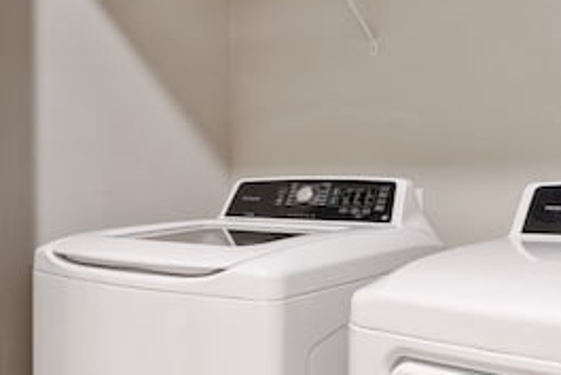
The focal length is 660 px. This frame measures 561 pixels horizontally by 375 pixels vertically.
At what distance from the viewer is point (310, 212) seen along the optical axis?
1768 mm

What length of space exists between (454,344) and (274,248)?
457mm

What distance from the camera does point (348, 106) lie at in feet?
6.72

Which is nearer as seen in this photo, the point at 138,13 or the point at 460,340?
the point at 460,340

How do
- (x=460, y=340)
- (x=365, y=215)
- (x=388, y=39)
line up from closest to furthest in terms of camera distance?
(x=460, y=340), (x=365, y=215), (x=388, y=39)

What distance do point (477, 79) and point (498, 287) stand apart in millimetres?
1029

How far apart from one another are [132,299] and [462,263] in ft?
2.01

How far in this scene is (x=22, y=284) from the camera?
1.71 metres

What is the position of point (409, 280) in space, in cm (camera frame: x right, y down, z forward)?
(19, 14, 97)

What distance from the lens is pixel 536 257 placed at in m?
1.13

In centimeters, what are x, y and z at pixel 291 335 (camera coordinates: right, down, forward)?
(2, 25, 111)

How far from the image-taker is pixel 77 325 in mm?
1364

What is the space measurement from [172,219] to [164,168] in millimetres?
159

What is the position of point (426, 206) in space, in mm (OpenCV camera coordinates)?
(430, 55, 1893)

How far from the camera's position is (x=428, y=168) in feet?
6.19

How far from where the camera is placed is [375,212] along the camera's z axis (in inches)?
63.1

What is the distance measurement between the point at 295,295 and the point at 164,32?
1.23m

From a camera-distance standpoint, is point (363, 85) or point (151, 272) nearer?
point (151, 272)

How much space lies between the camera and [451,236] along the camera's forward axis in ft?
6.03

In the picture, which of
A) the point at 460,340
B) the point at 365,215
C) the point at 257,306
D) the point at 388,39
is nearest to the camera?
the point at 460,340

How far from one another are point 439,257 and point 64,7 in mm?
1233

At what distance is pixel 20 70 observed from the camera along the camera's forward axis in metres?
1.71

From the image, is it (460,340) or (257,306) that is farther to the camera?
(257,306)
